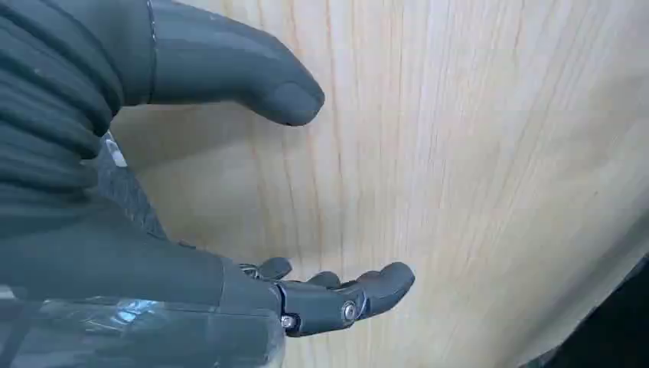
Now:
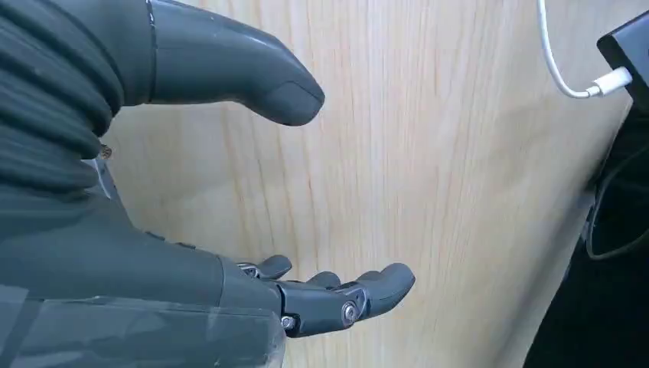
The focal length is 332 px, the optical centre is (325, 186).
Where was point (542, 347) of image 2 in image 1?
[588, 339]
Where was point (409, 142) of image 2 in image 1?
[469, 115]
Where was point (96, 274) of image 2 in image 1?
on the gripper
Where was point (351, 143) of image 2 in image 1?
[393, 116]
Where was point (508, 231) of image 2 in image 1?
[576, 217]
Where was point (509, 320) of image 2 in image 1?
[555, 303]
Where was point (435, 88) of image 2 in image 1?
[516, 47]
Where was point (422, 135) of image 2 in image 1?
[488, 107]
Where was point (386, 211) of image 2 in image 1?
[428, 193]
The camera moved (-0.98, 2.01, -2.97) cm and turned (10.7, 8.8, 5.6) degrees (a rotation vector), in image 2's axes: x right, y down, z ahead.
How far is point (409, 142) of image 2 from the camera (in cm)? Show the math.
Same point in image 1: (469, 115)
Lens distortion: small
Without the rotation = (469, 115) rotated by (-10.7, -8.8, -5.6) degrees = (405, 170)
Disparity in y = 170 - 142 = 28 px
Pixels from centre = 170 - 186 = -16 px
Depth = (focal length * move down - pixels from centre * move ahead) / disparity = (332 * 2.01 - (-16) * (-2.97)) / 28 = (667.32 - 47.52) / 28 = 619.8 / 28 = 22.1 cm
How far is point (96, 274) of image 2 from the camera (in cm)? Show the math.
Same point in image 1: it moves with the camera, so can't triangulate
Depth ≈ 6.3 cm
